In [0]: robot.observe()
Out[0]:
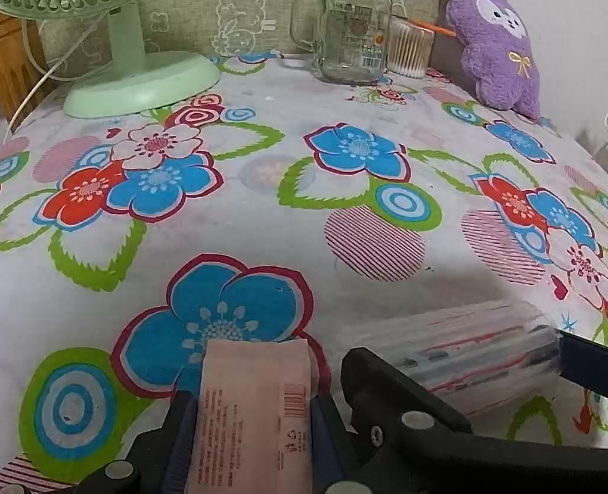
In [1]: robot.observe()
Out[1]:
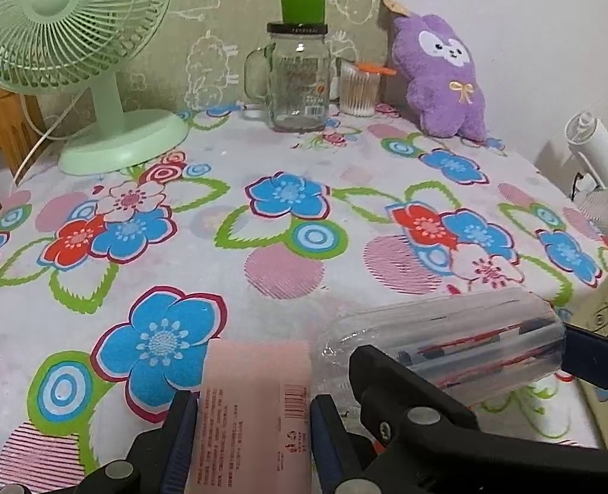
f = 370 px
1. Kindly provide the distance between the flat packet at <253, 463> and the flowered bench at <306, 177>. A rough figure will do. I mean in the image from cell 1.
Approx. 29 centimeters.
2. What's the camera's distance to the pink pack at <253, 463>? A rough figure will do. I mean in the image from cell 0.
Approx. 10 centimeters.
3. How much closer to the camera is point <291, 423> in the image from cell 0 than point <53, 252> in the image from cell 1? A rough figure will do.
15 centimeters.
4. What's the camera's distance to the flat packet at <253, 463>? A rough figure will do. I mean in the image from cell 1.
Approx. 10 centimeters.
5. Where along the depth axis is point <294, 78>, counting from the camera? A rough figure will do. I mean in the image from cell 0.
Approx. 38 centimeters.
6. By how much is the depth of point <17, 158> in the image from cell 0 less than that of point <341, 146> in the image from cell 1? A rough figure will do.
18 centimeters.
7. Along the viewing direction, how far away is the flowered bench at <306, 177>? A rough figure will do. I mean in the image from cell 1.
Approx. 35 centimeters.
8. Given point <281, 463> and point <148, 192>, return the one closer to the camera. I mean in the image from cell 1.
Point <281, 463>.
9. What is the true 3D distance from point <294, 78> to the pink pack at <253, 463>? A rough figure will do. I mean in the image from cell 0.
Approx. 38 centimeters.
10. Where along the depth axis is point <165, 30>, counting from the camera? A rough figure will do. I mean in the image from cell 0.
Approx. 40 centimeters.
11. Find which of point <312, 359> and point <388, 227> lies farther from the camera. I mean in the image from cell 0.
Point <388, 227>.
